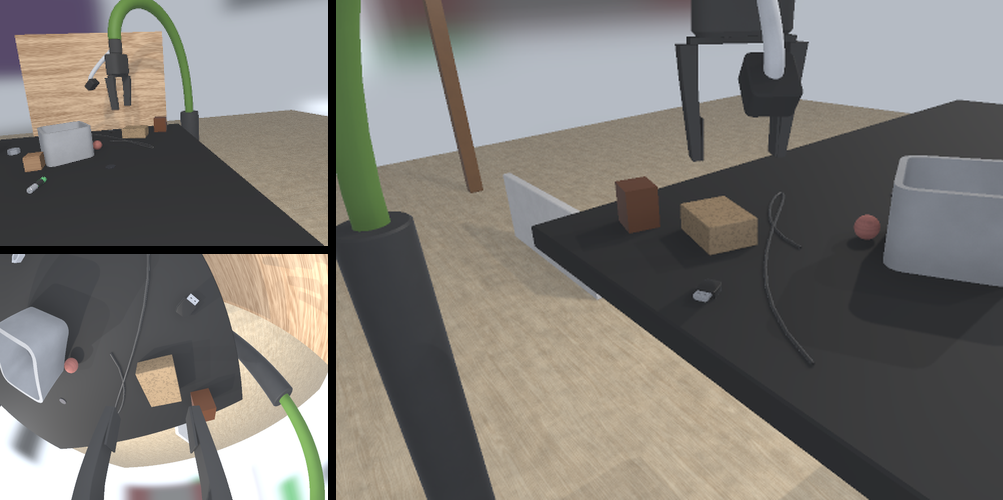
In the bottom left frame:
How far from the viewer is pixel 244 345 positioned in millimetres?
469

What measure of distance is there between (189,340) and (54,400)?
0.357m

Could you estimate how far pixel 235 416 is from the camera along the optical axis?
6.813 feet

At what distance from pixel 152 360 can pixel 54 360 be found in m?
0.153

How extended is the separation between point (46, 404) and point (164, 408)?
35.0cm

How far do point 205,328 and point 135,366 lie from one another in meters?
0.123

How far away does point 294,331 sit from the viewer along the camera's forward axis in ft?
0.906

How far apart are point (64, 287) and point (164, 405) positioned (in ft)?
0.932

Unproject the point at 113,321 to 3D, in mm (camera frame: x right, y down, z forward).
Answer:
(-69, -75, 152)

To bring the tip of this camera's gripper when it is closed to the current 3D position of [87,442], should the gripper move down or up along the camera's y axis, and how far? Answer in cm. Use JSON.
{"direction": "down", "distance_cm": 23.9}

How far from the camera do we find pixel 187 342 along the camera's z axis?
181mm

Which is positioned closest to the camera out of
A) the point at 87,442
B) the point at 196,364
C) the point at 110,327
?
the point at 110,327

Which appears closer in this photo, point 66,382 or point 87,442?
point 66,382

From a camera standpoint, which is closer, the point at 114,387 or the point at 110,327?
the point at 110,327

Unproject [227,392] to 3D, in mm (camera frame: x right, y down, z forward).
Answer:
(142, 35, 262)

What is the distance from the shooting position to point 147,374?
0.176 m

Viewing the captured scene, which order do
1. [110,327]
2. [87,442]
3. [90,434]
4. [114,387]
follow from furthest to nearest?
1. [87,442]
2. [90,434]
3. [114,387]
4. [110,327]

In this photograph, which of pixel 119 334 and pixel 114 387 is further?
pixel 114 387

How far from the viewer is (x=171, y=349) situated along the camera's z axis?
0.616 feet

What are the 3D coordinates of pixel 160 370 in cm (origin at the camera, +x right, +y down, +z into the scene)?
(-0.5, -0.9, 17.3)

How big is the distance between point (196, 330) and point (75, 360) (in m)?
0.194

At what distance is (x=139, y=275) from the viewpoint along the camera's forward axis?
117 mm

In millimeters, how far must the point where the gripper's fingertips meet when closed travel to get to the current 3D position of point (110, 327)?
126

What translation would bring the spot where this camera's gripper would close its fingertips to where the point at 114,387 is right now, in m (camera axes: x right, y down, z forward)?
(-0.083, -0.016, 0.110)

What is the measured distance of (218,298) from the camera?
0.139 m

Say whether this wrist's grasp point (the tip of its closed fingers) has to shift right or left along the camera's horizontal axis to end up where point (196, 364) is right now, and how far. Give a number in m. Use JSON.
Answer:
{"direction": "right", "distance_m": 0.066}

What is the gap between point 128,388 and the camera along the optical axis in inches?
9.19
